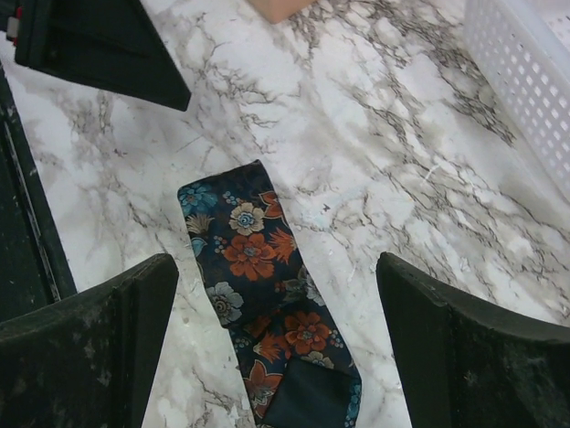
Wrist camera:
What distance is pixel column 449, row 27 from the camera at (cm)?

Approximately 35.7cm

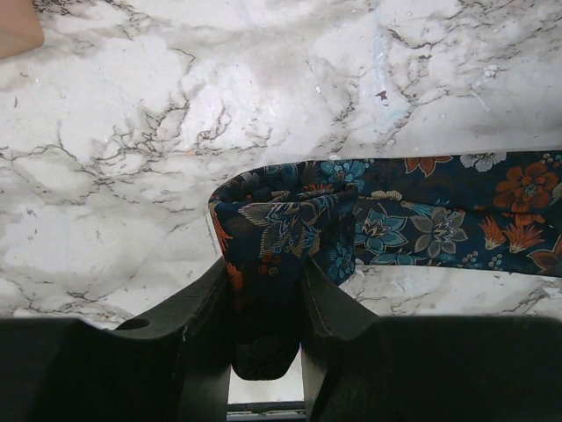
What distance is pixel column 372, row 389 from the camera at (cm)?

Approximately 4.2cm

